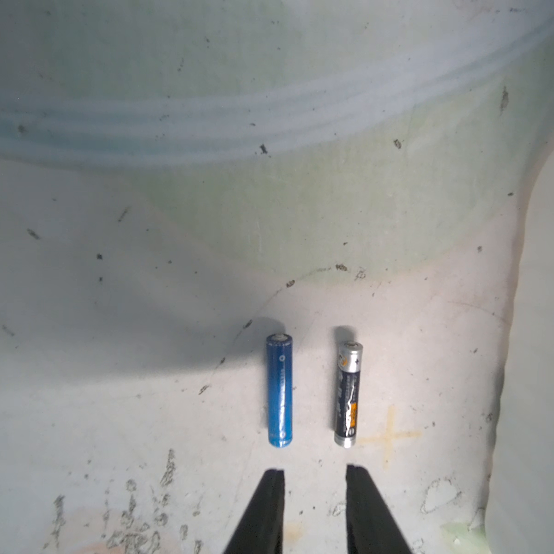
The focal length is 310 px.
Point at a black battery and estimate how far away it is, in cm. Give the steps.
Location: (349, 393)
Endpoints: (343, 446), (350, 341)
Apparent size = √((350 - 343)² + (446 - 341)²) = 105 px
Physical size ≈ 4.4 cm
Depth = focal length · physical size / apparent size = 310 · 4.4 / 105 = 13.0 cm
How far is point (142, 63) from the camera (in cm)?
9.6
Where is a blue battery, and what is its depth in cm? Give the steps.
Location: (280, 391)
Endpoints: (279, 333), (279, 447)
Apparent size = 447 - 333 = 114 px
Physical size ≈ 4.5 cm
Depth = focal length · physical size / apparent size = 310 · 4.5 / 114 = 12.2 cm
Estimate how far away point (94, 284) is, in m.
0.11
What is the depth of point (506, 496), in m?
0.14
